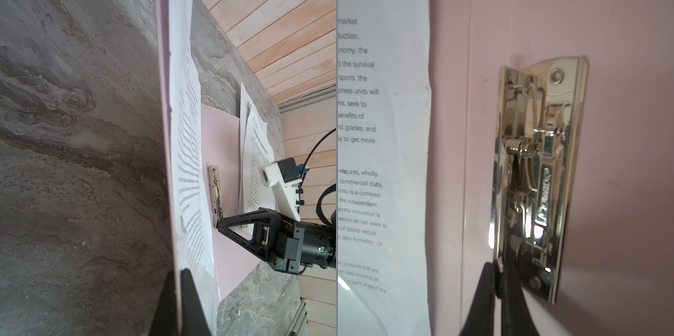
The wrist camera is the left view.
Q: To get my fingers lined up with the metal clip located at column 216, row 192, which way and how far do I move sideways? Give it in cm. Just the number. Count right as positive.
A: 6.8
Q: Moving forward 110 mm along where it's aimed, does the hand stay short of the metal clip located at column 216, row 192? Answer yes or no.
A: Yes
